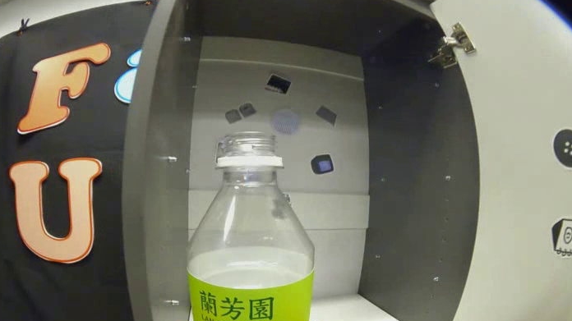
Prompt: Give me the range from the camera to the surface at x=192, y=170. No need to be exact.
Response: Depth: 45 centimeters.

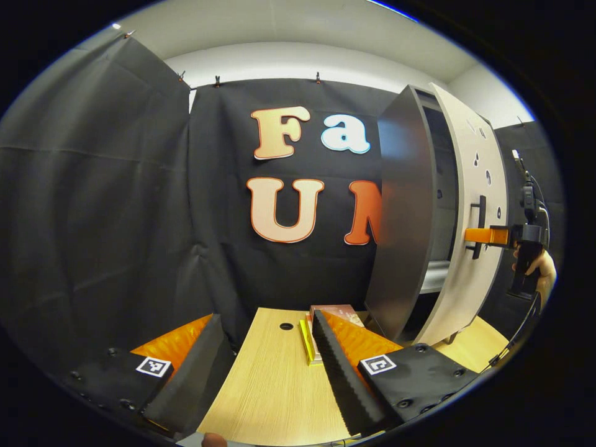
Prompt: Give me the range from the camera to the surface at x=205, y=106. No need to be exact.
Response: Depth: 77 centimeters.

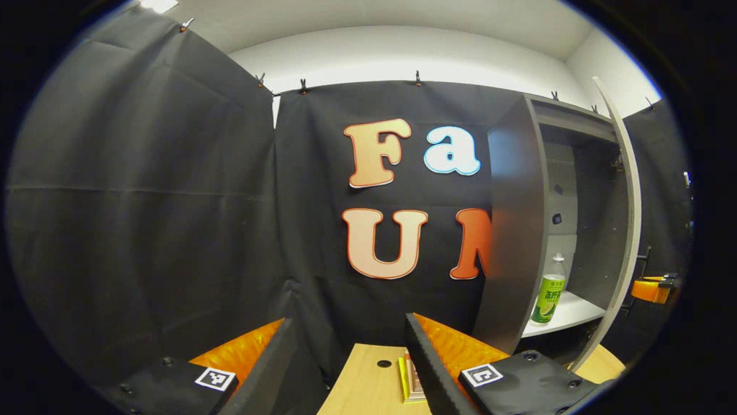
Prompt: Give me the range from the camera to the surface at x=267, y=311. No need to be exact.
Response: Depth: 74 centimeters.

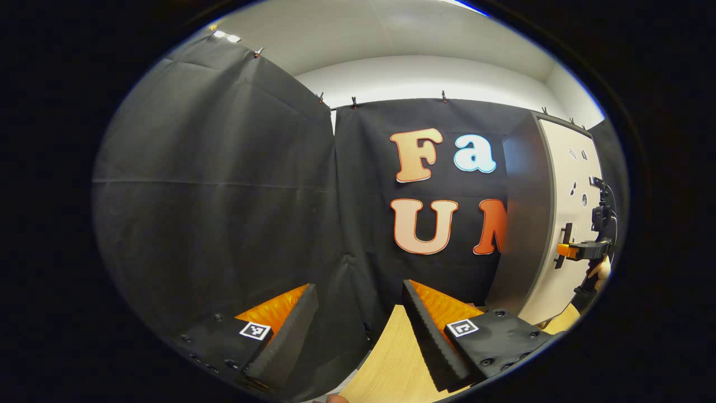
Prompt: Give me the range from the camera to the surface at x=288, y=197. No need to be exact.
Response: Depth: 63 centimeters.

